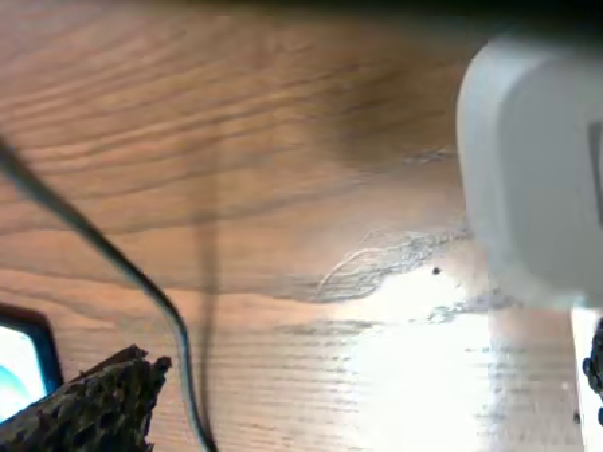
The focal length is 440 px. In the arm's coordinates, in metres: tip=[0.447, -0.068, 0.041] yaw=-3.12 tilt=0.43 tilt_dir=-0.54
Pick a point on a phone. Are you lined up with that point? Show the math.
Phone: at (7, 348)
Going straight down, the gripper lands at: (414, 285)
Error right in the image ≈ -0.221 m
Error up in the image ≈ -0.067 m
Image right, in the arm's axes = (cos(yaw), sin(yaw)) = (cos(-3.12), sin(-3.12)) = (-1.000, -0.022)
Image up, in the arm's axes = (-sin(yaw), cos(yaw)) = (0.022, -1.000)
Move = error right · image right + error up · image up = -0.221 · (-1.000, -0.022) + (-0.067) · (0.022, -1.000) = (0.220, 0.072) m
New position = tip + move = (0.447, -0.068) + (0.220, 0.072) = (0.667, 0.004) m
Length of the move = √(0.220² + 0.072²) = 0.231 m
Lined up (within 0.02 m)? 0.231 ≥ 0.02, so no
